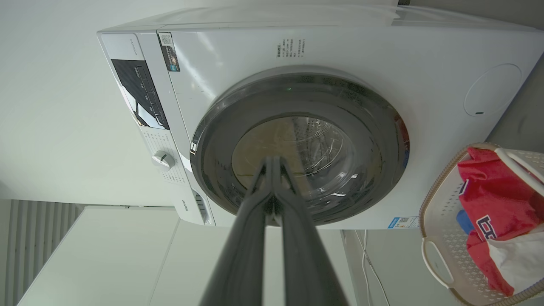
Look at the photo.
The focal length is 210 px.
depth reading for the point at column 270, row 108 (cm):
38.1
depth reading for the point at column 393, row 139 (cm):
40.7
the point at column 62, row 143 camera range (cm):
130.2
farther of the point at column 186, row 202 and the point at column 112, row 148:
point at column 112, row 148
the point at column 352, row 166-the point at column 382, row 84 closer to camera:
point at column 382, row 84
